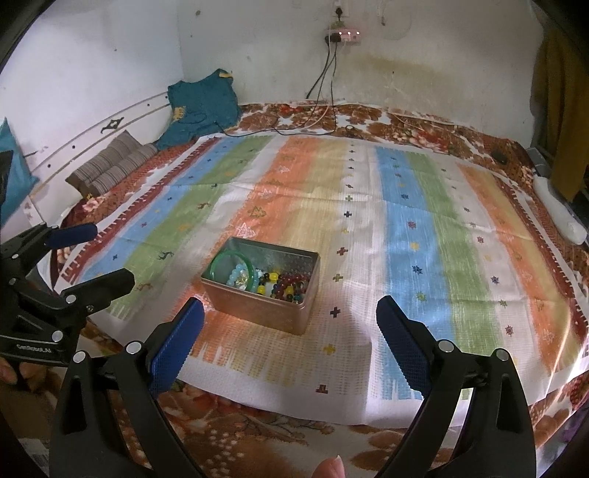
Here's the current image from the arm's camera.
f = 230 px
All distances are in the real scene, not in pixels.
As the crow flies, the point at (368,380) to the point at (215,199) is 48.6 cm.
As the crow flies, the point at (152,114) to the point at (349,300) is 128.8 cm.
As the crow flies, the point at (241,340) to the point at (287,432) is 13.7 cm.
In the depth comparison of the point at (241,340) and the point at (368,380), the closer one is the point at (368,380).
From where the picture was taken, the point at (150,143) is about 79.6 cm away.
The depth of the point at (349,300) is 30.3 cm.
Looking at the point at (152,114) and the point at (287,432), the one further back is the point at (152,114).
